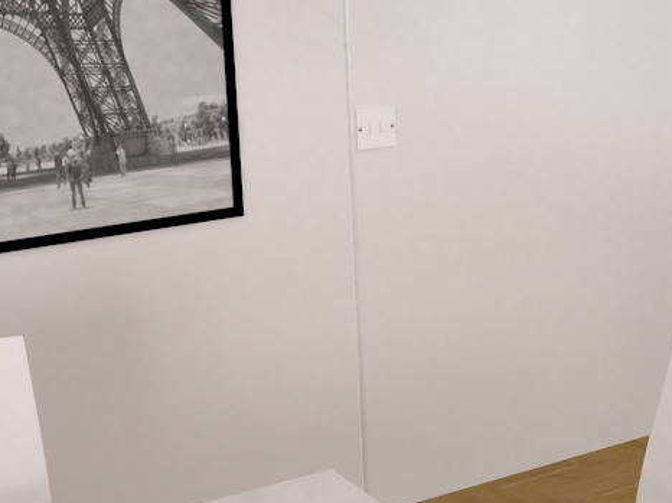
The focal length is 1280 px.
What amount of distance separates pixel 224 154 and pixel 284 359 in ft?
1.85

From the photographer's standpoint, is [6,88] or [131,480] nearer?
[6,88]

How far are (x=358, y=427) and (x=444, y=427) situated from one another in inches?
11.0

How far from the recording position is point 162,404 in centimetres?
311

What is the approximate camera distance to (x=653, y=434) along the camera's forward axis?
1879 mm

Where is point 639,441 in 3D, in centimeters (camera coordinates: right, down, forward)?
(92, 57, 389)

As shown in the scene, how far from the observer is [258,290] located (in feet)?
10.4

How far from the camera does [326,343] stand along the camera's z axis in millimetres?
3309

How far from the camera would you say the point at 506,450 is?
12.0 feet

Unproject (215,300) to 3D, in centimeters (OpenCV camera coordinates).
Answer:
(-29, 12, 313)

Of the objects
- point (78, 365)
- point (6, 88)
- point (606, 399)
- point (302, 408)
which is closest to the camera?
point (6, 88)

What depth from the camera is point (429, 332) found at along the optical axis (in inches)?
136

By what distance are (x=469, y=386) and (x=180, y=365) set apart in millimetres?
874

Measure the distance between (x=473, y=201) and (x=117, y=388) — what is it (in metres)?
1.08

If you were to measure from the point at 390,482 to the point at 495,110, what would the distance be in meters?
1.05

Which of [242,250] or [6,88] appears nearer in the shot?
[6,88]

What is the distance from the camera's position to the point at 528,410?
12.1 feet

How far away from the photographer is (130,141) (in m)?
2.93

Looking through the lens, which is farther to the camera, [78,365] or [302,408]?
[302,408]

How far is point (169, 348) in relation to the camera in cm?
309

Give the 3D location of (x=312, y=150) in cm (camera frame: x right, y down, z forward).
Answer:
(-6, -25, 318)

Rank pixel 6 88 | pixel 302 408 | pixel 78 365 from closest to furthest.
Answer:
pixel 6 88
pixel 78 365
pixel 302 408
